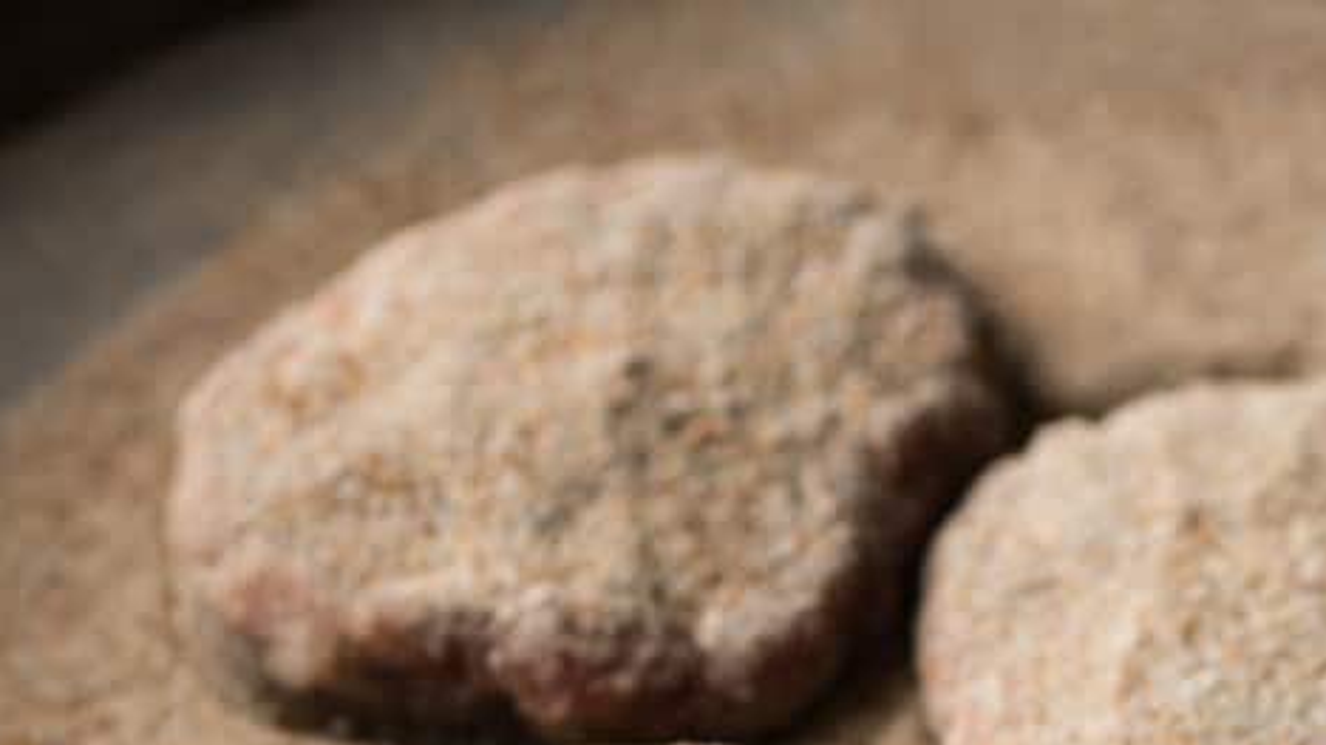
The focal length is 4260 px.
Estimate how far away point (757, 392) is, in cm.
34.8
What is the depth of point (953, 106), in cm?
39.3
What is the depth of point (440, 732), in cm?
34.2
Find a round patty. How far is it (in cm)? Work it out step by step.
Pixel: (582, 460)
Endpoints: (174, 567), (984, 347)
Span in pixels = √((984 - 174)² + (567 - 347)²) = 839 px
Physical span ≈ 6.8 cm
Depth = focal length × physical span / span in pixels = 4260 × 6.8 / 839 = 34.5 cm
